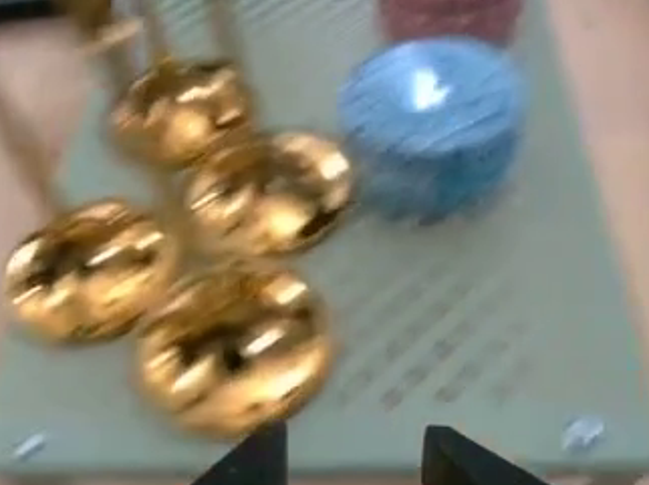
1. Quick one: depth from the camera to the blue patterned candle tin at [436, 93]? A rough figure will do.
The blue patterned candle tin at [436, 93] lies at roughly 0.22 metres from the camera.
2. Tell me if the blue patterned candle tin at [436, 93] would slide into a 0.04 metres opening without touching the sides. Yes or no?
No
